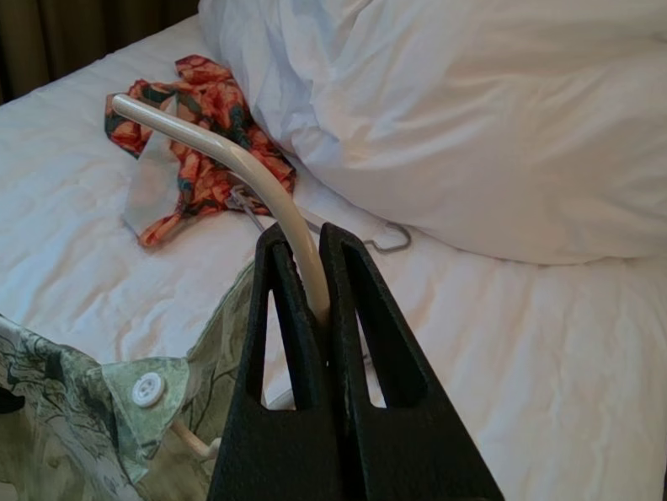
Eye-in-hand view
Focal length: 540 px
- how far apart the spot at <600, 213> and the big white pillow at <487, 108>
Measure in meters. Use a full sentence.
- The distance separating the spot at <600, 213> and the big white pillow at <487, 108> is roughly 0.253m.
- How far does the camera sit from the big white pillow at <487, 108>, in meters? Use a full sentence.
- The big white pillow at <487, 108> sits 0.794m from the camera.
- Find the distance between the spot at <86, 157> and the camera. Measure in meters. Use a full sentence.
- From the lens, the spot at <86, 157> is about 0.873m away.
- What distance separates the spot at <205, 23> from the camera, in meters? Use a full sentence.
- The distance from the camera to the spot at <205, 23> is 1.151m.
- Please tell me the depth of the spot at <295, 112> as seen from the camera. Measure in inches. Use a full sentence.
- The range from the camera to the spot at <295, 112> is 34.3in.
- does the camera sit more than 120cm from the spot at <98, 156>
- No.
